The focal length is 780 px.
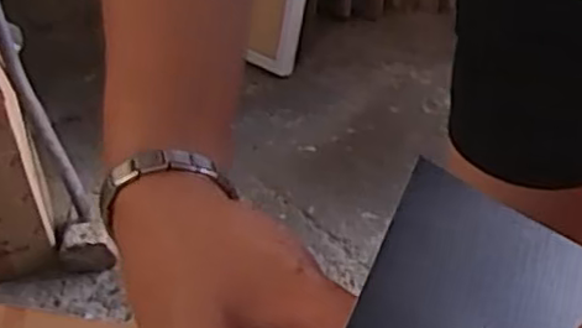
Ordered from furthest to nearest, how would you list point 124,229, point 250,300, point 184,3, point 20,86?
point 20,86, point 184,3, point 124,229, point 250,300

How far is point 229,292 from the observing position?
22.5 centimetres

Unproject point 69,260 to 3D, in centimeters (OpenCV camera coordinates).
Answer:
(-39.9, 17.4, 140.7)

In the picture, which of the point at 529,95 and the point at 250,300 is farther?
the point at 529,95

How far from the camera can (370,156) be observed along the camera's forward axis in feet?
5.277

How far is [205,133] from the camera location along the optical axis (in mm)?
295

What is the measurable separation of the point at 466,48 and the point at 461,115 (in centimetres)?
4.7

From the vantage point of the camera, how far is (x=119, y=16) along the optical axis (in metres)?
0.317

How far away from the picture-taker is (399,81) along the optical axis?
1.847 meters

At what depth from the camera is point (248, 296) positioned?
0.225 m

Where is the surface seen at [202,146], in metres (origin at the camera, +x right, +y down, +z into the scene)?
(-0.033, -0.006, 0.289)

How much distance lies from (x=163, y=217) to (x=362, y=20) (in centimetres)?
183.4

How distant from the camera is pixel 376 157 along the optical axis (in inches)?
63.39

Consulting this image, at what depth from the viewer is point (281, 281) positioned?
0.742 feet

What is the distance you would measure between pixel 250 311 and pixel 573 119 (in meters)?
0.339

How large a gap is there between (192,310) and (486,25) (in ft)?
1.157

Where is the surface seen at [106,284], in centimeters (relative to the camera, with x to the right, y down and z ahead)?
(-33.4, 21.8, 141.3)

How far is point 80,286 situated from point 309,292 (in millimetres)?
1264

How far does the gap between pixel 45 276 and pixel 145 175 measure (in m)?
1.270

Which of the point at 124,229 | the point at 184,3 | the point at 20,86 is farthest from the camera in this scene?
the point at 20,86

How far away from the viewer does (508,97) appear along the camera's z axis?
516 mm

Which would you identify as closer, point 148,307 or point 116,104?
point 148,307
